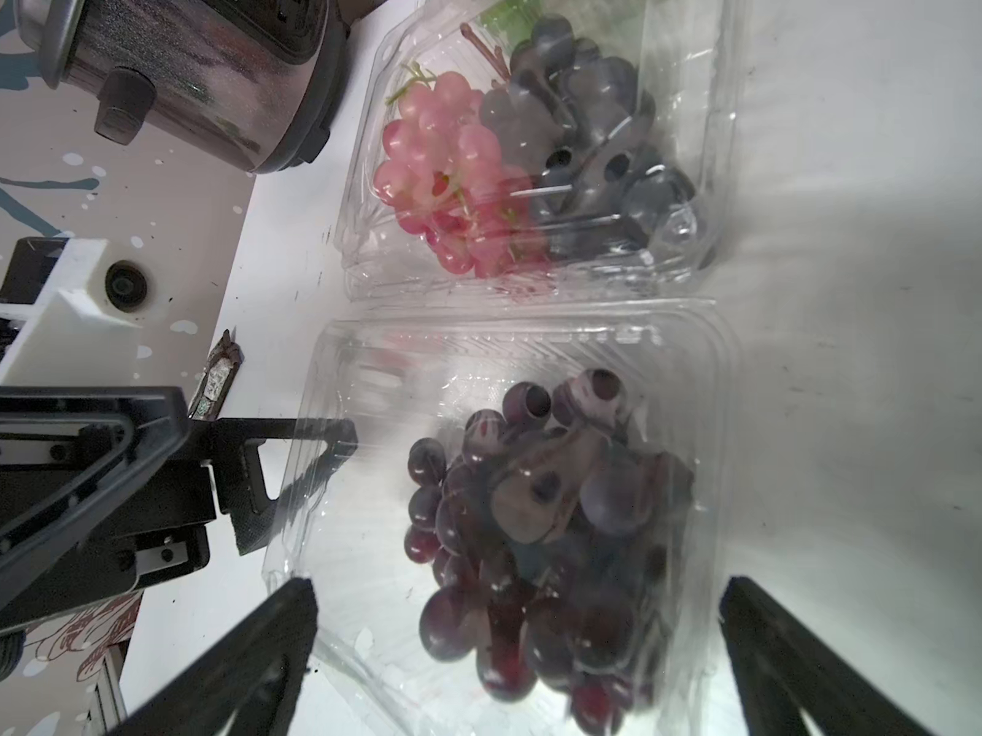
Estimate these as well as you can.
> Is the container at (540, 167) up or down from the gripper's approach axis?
up
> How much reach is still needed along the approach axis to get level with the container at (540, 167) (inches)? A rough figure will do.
roughly 4 in
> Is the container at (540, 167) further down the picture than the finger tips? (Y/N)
N
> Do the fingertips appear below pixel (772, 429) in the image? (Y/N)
Y
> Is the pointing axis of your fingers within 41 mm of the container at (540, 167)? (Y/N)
N
